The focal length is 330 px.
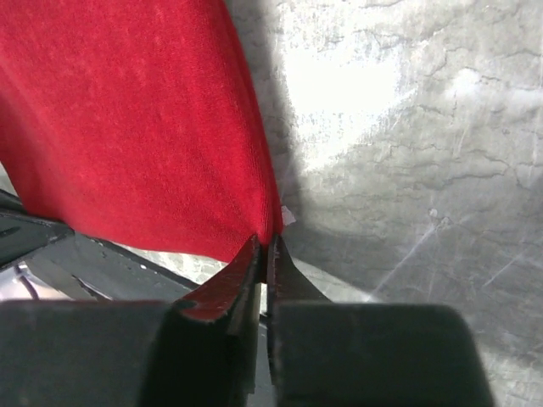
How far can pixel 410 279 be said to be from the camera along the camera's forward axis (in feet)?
0.405

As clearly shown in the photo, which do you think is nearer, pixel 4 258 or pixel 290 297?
pixel 290 297

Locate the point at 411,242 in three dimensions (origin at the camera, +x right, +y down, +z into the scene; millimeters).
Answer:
(46, 14, 116)

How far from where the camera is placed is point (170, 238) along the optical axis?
182mm

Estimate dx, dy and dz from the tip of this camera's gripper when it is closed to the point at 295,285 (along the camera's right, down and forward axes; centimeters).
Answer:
(1.0, 0.4, -6.0)

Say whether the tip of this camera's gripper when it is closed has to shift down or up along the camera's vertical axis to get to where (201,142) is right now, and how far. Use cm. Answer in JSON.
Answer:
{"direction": "up", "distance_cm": 4.2}

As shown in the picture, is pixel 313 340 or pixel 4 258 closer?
pixel 313 340

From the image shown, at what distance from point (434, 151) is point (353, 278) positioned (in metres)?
0.064

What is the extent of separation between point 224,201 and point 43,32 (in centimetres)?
10.7

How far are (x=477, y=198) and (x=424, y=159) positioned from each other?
1.9 centimetres

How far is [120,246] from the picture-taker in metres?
0.251

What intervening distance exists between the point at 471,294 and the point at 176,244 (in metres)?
0.141

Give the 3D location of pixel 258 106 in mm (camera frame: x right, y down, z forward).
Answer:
(-7, -35, 123)

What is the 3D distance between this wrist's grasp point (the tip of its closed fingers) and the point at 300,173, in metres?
0.039

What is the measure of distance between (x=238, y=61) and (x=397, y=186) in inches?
2.67

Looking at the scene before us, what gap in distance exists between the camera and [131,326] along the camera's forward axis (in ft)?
0.106

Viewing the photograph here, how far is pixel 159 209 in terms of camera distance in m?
0.171

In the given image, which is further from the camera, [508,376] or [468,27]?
[508,376]

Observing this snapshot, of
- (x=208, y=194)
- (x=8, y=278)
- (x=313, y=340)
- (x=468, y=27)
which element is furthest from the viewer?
(x=8, y=278)

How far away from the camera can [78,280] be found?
32.9cm

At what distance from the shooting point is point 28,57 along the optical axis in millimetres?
155

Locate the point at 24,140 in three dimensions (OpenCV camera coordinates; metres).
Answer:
(-0.166, -0.040, 0.215)

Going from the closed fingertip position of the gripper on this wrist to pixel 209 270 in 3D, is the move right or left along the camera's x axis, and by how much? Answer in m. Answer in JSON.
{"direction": "left", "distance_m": 0.035}

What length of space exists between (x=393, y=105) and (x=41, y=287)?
0.494 metres

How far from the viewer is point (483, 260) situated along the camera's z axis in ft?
0.345

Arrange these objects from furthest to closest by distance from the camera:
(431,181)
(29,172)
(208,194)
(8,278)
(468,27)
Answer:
(8,278), (29,172), (208,194), (431,181), (468,27)

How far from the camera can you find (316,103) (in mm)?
110
